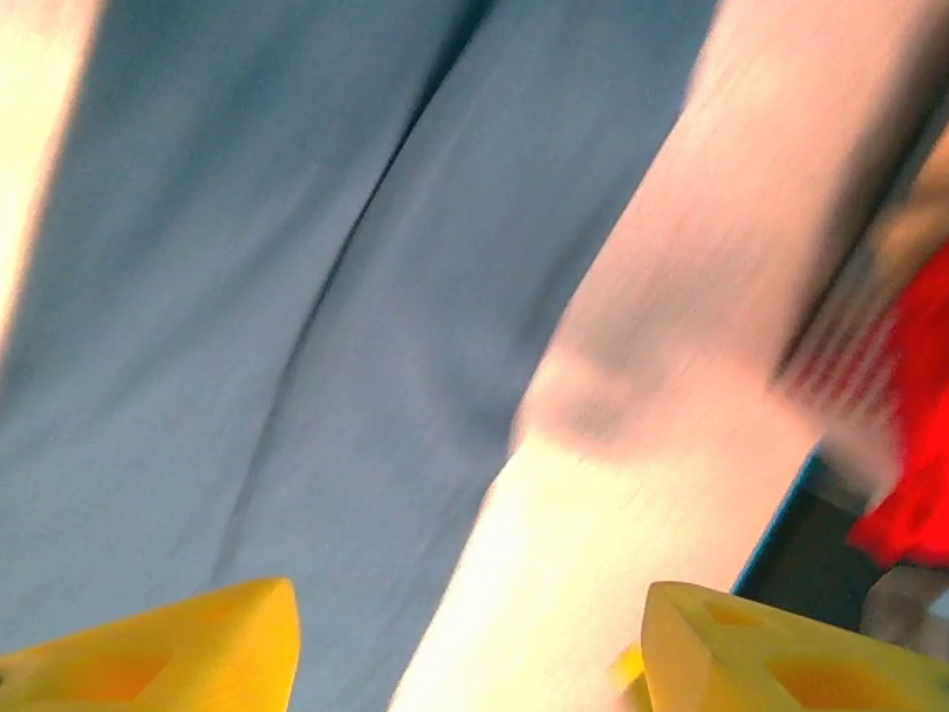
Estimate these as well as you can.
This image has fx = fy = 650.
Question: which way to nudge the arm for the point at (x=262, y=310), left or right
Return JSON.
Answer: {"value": "left"}

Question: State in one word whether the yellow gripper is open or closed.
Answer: Open

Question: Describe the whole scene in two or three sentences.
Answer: A large piece of blue-grey fabric with a long crease lies across a pale surface, and the view is blurred. Something bright red is at the right edge, next to a dark area. Two yellow gripper fingers reach in from the bottom corners.

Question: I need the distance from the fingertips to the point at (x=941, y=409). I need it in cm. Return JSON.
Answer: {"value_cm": 39.6}

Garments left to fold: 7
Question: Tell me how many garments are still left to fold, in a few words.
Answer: 7 garments left

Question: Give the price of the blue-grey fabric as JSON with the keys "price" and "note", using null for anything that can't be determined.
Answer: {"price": null, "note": "The price can't be told from the photo."}

